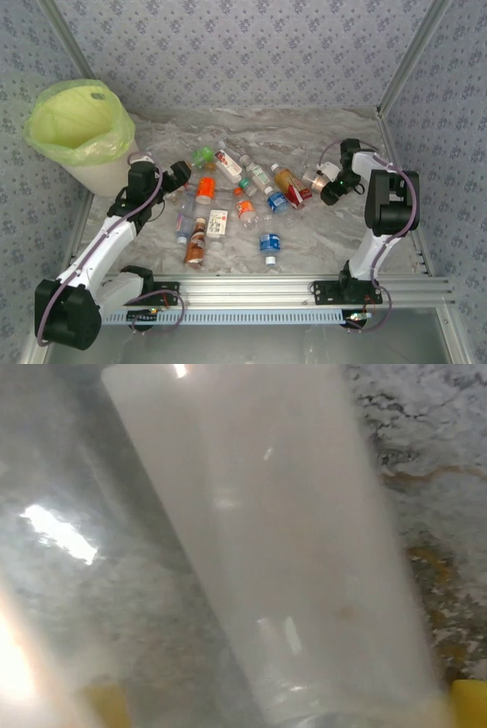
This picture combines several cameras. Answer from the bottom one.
Q1. What's the z-distance of pixel (112, 488) from the camera (cm)? Tell me briefly.
A1. Roughly 8.2 cm.

Q2. which one is more distant pixel (178, 698) or pixel (426, 436)
Tell me briefly.
A2. pixel (178, 698)

Q3. Pixel (220, 407) is less than 3 cm from camera, true?
A3. No.

Q4. Are the camera and pixel (299, 370) separated by more than 10 cm?
A4. No.

Q5. Depth reading at pixel (280, 641) (cm)? Tell me briefly.
A5. 8.9 cm.

